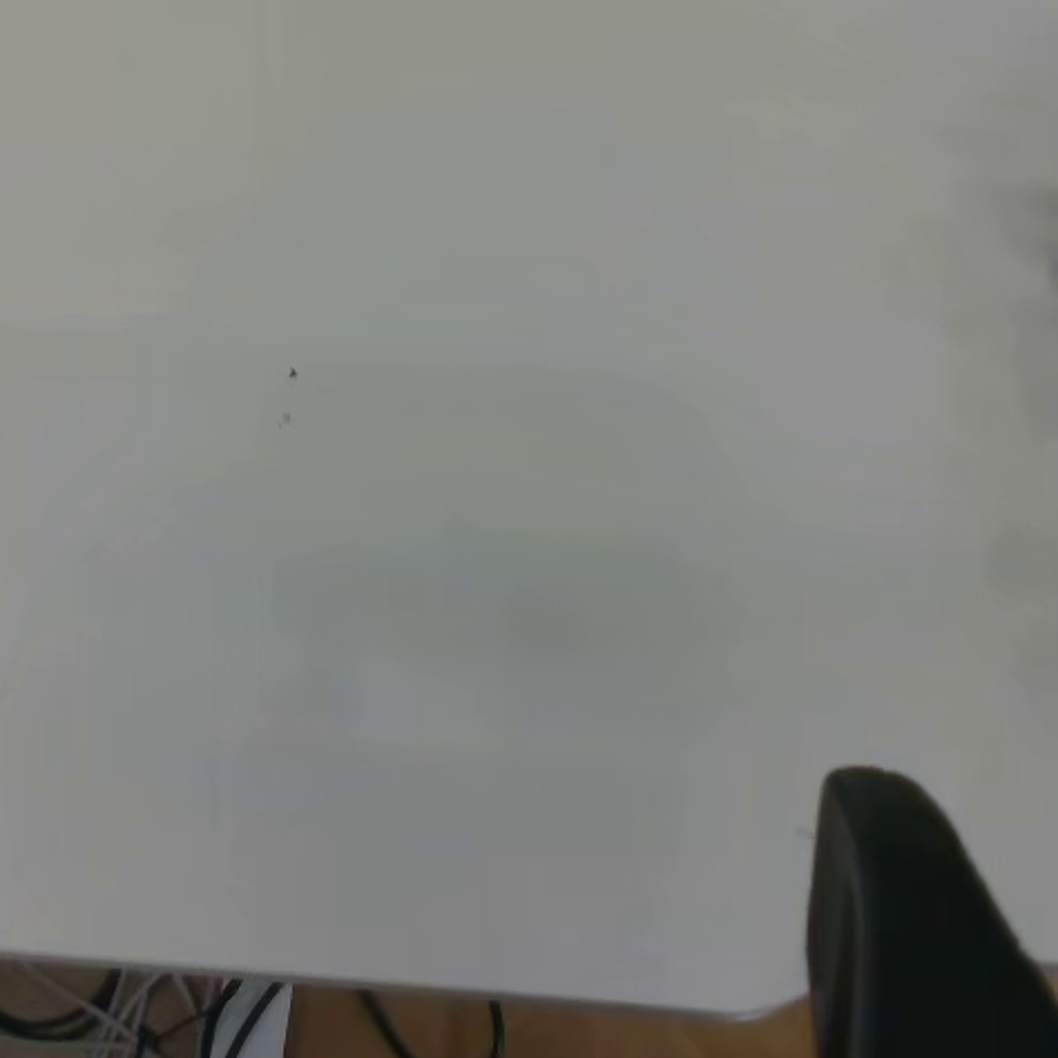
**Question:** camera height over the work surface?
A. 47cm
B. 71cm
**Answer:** A

